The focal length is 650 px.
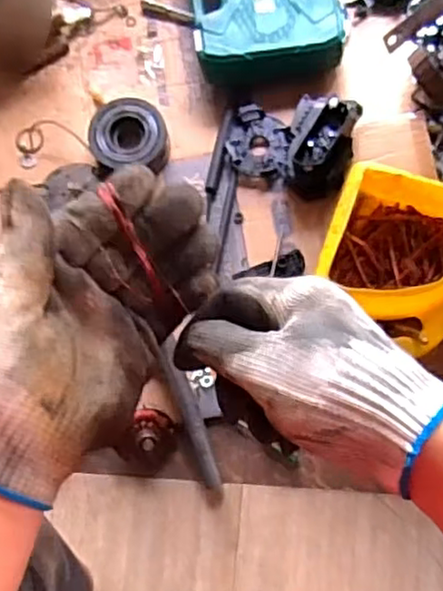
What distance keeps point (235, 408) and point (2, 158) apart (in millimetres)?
809

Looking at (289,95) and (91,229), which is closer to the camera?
(91,229)

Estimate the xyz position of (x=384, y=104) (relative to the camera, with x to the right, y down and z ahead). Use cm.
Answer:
(23.3, -25.8, 95.6)

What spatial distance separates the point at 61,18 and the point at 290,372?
0.943 m

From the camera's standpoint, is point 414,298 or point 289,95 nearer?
point 414,298

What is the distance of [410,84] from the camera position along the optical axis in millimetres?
956

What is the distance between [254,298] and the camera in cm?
32.2

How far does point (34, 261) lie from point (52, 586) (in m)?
0.534

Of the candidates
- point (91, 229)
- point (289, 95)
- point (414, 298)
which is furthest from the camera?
point (289, 95)

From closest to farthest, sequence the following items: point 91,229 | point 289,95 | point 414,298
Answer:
point 91,229
point 414,298
point 289,95

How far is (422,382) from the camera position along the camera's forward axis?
0.896 ft

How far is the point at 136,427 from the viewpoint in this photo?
2.596 ft

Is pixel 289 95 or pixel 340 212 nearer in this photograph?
pixel 340 212

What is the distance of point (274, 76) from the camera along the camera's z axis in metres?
0.974

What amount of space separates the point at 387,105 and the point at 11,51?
538mm

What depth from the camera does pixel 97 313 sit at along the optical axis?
0.333 m

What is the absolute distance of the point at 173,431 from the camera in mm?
824

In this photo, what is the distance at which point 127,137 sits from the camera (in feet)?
3.180

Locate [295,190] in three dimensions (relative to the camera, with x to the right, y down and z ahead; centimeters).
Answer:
(10.4, -13.5, 91.7)

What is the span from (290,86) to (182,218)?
2.238ft

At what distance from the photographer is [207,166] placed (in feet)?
3.140

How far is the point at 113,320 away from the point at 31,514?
0.105 metres

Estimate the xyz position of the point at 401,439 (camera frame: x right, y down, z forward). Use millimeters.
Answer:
(77, 62, 263)
